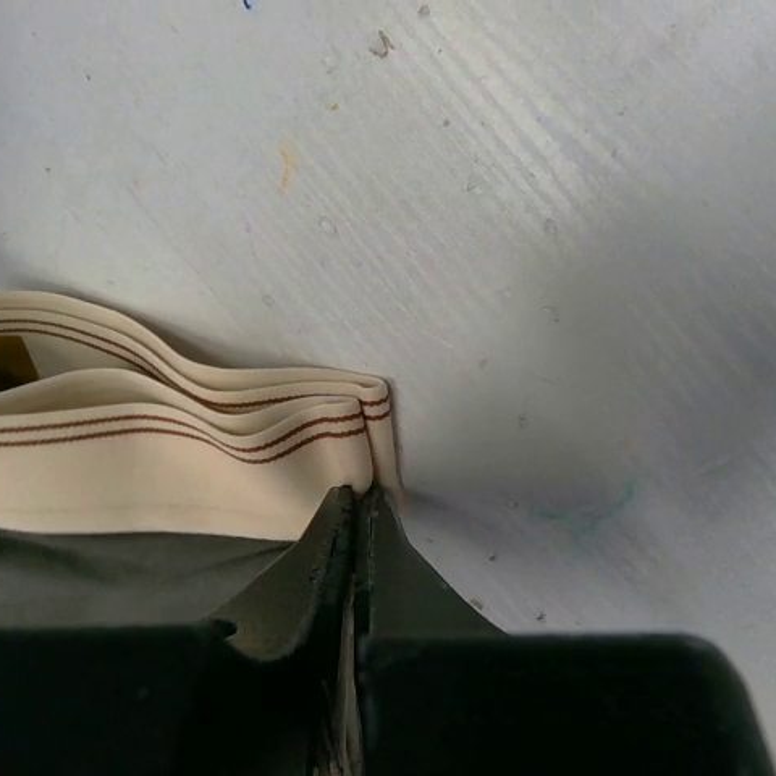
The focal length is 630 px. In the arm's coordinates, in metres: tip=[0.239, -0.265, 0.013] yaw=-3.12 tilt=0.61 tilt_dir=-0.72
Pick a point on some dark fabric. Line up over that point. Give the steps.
Dark fabric: at (12, 577)
Going straight down, the gripper lands at: (376, 487)
Error right in the image ~ -0.108 m
Error up in the image ~ -0.047 m
Image right, in the arm's axes = (cos(yaw), sin(yaw)) = (cos(-3.12), sin(-3.12)) = (-1.000, -0.022)
Image up, in the arm's axes = (-sin(yaw), cos(yaw)) = (0.022, -1.000)
Move = error right * image right + error up * image up = -0.108 * (-1.000, -0.022) + (-0.047) * (0.022, -1.000) = (0.107, 0.049) m
Target = tip + move = (0.239, -0.265) + (0.107, 0.049) = (0.346, -0.216) m
Length of the move = sqrt(0.107**2 + 0.049**2) = 0.118 m
Lined up to begin with (within 0.02 m)? 0.118 >= 0.02, so no
